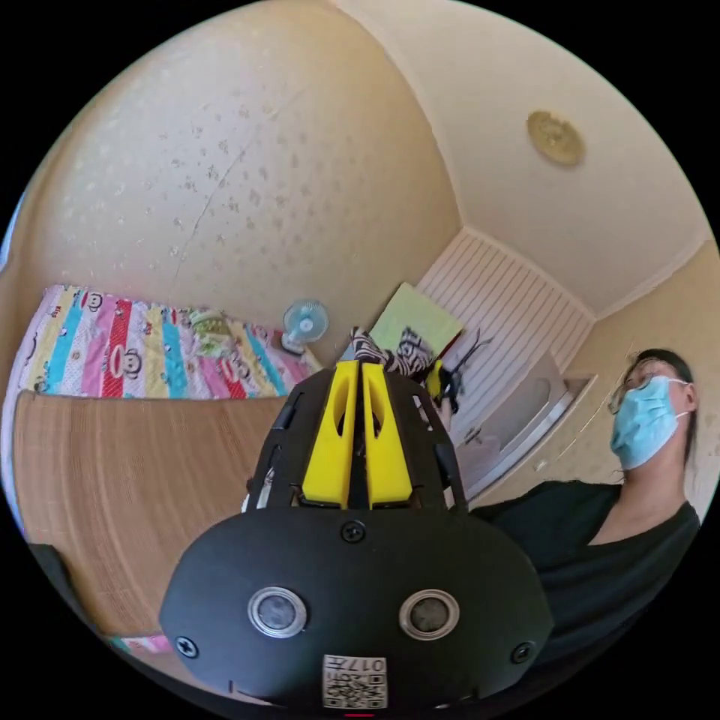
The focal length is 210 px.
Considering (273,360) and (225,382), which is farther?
(273,360)

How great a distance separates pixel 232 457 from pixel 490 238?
3997 mm

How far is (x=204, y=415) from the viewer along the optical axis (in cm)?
81.7

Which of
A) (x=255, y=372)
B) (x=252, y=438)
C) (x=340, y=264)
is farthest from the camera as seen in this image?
(x=340, y=264)

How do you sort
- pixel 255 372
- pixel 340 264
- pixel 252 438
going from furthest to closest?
pixel 340 264 → pixel 255 372 → pixel 252 438

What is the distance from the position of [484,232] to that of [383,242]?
188.6 cm

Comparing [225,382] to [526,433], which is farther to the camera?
[526,433]

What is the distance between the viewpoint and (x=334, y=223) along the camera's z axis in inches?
62.65

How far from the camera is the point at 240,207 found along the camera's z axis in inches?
40.01

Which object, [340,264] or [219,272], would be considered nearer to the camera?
[219,272]

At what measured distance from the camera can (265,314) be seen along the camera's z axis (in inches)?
70.73

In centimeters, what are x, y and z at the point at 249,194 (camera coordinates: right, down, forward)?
(-77.3, -115.9, 99.1)

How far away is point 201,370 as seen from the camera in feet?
3.292

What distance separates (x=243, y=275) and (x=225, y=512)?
1.570m

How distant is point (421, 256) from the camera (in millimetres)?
2741

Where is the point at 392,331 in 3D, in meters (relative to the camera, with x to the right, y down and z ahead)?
(0.375, -0.492, 2.819)

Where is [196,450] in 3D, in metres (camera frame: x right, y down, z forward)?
(-0.694, 0.339, 0.667)

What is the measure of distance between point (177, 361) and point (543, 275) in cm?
413.4

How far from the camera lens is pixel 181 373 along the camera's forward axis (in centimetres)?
87.4

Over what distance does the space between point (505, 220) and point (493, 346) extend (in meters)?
1.764

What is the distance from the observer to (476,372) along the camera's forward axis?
248.8cm

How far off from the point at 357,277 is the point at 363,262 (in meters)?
0.185

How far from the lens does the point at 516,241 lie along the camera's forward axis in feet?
7.368
